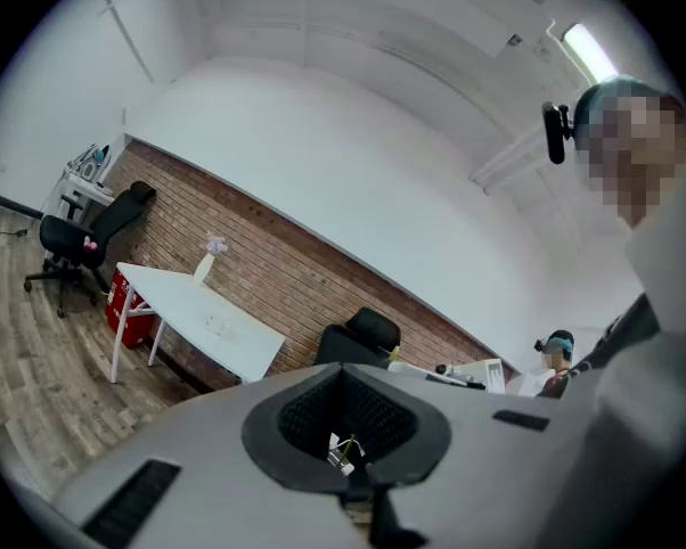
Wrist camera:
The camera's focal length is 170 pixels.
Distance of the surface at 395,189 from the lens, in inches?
It's about 47.0 in away.
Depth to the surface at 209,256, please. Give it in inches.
Its depth is about 36.7 in.
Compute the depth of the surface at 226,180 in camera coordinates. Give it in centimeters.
99.7 cm, roughly.
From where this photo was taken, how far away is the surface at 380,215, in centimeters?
About 114.3 cm from the camera.
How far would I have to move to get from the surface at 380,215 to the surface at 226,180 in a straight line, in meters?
Roughly 1.123 m in a straight line.
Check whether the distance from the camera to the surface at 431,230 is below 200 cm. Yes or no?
yes
